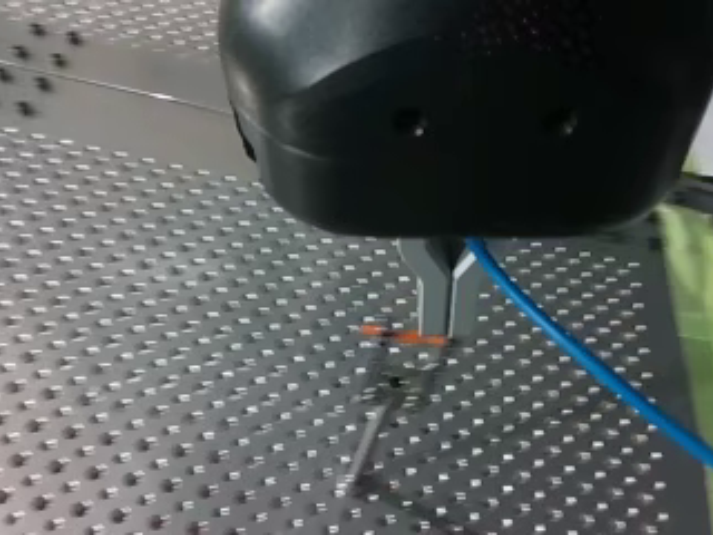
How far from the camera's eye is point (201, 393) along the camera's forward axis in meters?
0.41

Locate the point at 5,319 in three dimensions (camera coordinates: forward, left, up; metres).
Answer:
(0.422, 0.210, -0.032)

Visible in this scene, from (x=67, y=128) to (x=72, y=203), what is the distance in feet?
0.23

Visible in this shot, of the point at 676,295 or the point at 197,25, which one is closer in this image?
the point at 676,295

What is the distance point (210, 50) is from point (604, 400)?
1.411 ft

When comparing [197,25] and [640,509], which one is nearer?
[640,509]

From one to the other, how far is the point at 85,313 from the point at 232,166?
0.16 m

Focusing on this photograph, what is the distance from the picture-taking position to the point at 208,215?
1.611ft

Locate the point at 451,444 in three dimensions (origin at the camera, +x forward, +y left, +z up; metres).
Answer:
(0.411, -0.058, -0.109)

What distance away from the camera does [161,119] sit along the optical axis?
54.0 cm

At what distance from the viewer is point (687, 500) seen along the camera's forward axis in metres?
0.41

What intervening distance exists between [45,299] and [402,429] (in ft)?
0.77

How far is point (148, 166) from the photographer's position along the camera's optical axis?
0.51 m

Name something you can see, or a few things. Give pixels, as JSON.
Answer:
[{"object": "cable", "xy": [611, 386]}]

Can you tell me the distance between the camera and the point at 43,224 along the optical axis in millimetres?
465

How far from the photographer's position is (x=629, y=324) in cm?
48.7

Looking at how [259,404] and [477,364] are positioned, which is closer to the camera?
[259,404]

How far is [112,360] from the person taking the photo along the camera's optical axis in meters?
0.41
